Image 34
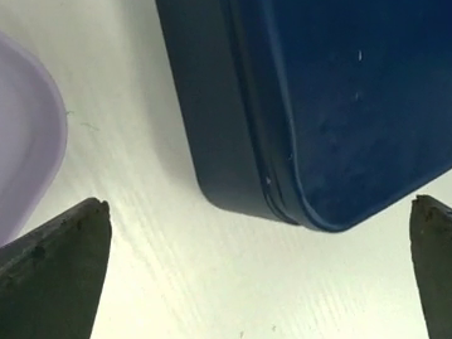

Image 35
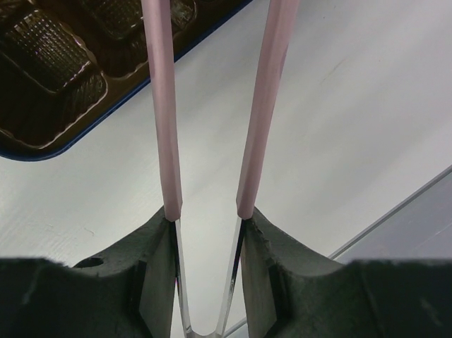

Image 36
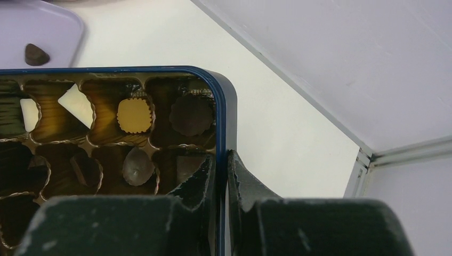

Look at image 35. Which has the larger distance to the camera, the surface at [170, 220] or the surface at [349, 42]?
The surface at [349, 42]
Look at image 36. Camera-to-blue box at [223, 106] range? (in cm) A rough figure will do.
12 centimeters
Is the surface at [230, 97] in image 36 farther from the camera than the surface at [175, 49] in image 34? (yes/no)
No
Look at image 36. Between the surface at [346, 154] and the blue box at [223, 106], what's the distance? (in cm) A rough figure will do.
50 centimeters
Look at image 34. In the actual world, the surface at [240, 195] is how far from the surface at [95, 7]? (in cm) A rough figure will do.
10 centimeters
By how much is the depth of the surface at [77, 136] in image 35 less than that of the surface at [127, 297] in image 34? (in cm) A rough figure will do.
13 centimeters
